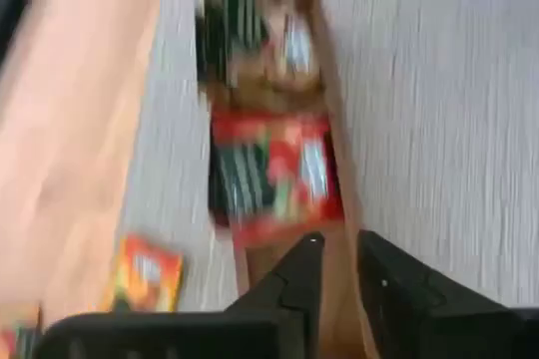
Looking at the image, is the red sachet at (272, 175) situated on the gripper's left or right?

left

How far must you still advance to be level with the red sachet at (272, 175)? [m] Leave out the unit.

0.074

